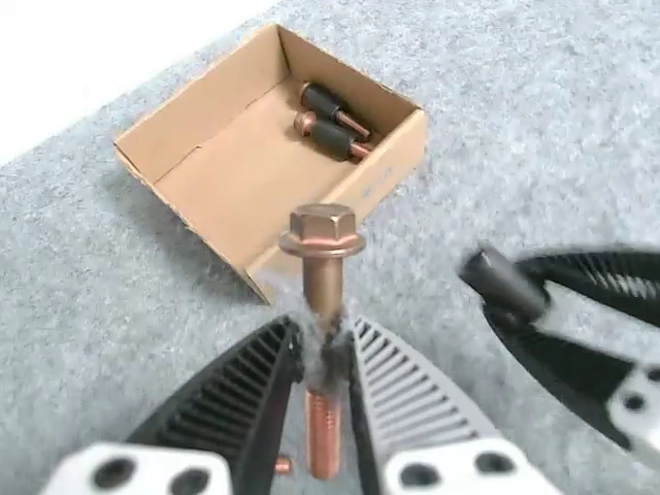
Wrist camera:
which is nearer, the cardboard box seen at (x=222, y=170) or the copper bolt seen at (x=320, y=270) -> the copper bolt
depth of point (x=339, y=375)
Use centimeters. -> approximately 11.3 centimeters
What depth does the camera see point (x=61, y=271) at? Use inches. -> approximately 13.5 inches
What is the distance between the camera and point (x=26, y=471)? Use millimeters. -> approximately 278 millimeters
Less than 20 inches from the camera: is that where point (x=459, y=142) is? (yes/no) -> yes
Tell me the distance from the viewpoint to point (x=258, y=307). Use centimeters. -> approximately 30.5 centimeters
